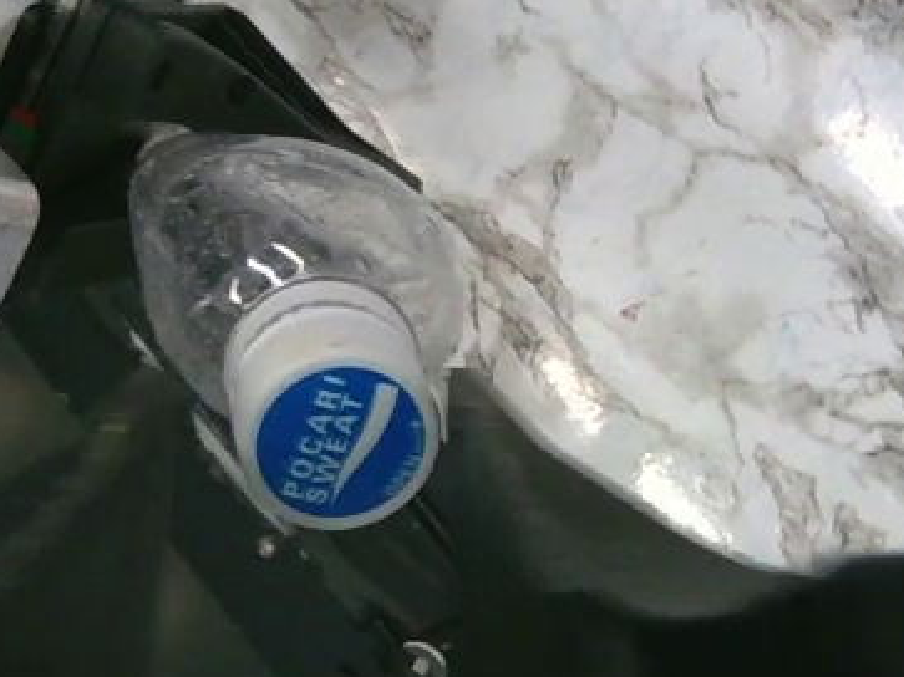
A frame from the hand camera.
Next, the distance between the cap at column 329, row 392 and the bottle at column 297, row 272.
a: 3 cm
b: 2 cm
a
Planning a pinch grasp on the cap at column 329, row 392: how wide is it? A rough figure will do.
3 cm
